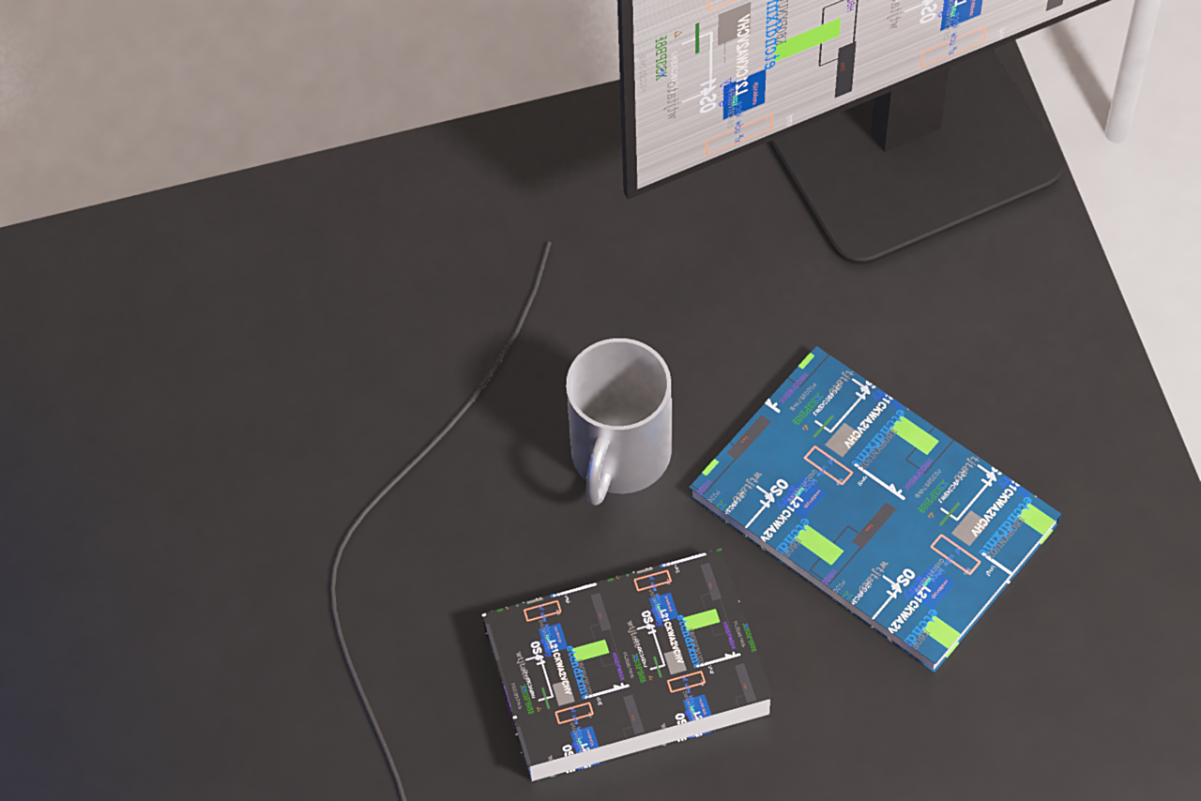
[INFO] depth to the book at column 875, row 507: 2.35 metres
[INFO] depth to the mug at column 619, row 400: 2.41 metres
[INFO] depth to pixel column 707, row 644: 2.28 metres
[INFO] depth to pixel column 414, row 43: 3.51 metres
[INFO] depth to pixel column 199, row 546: 2.37 metres
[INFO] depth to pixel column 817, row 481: 2.37 metres
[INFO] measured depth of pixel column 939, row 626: 2.30 metres
